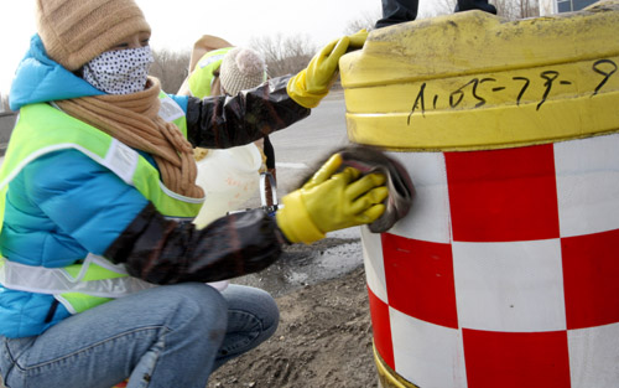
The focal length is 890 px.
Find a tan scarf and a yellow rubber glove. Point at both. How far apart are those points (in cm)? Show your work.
Tan scarf: pixel (142, 132), depth ≈ 209.5 cm
Yellow rubber glove: pixel (332, 202), depth ≈ 182.2 cm
Gap across the image ≈ 46.7 cm
Depth gap = 209.5 - 182.2 = 27.3 cm
Distance = sqrt(gap across the image^2 + depth gap^2) = sqrt(46.7^2 + 27.3^2) = 54.1 cm
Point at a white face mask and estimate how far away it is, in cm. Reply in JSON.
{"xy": [119, 71], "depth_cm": 210.1}
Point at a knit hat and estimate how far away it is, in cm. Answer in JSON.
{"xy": [242, 70], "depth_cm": 348.7}
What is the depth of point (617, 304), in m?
1.766
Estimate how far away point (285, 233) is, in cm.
186.9
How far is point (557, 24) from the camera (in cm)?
168.9
